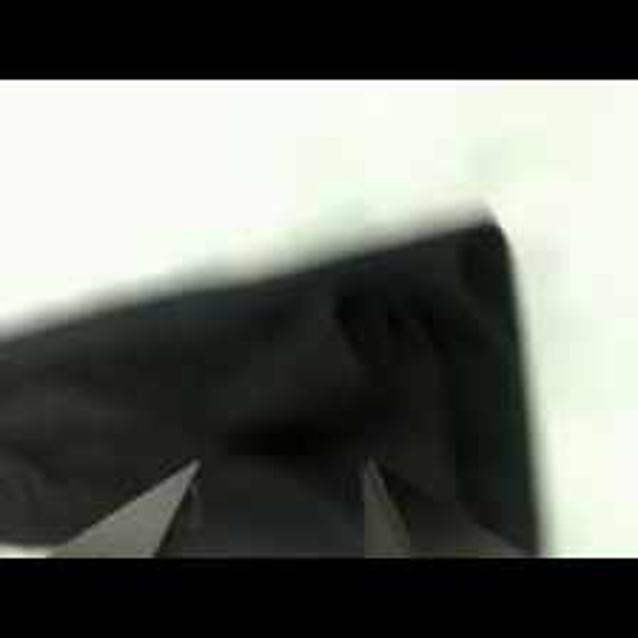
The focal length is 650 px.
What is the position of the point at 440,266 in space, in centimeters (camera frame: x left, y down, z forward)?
(-5.5, -3.0, 21.9)

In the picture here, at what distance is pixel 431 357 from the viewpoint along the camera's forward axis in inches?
9.05

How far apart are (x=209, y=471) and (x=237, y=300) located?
0.08m

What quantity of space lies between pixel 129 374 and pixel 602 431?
203mm

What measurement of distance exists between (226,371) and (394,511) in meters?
0.13

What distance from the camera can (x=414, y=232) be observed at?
0.738ft

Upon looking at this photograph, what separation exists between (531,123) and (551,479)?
11.3 cm

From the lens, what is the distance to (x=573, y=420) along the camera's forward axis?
20.8cm

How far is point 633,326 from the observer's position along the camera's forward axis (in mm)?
190

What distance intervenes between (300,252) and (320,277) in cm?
2.1

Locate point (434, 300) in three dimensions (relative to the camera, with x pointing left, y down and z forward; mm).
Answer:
(-54, -18, 223)

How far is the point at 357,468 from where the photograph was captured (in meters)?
0.25

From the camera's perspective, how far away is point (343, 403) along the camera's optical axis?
0.24 m

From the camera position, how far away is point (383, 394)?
240 millimetres

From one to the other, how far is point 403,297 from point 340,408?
0.05 meters

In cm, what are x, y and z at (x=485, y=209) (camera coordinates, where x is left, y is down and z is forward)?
(-6.7, -4.6, 20.9)

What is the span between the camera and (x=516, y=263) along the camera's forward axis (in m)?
0.21

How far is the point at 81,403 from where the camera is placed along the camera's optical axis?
335mm
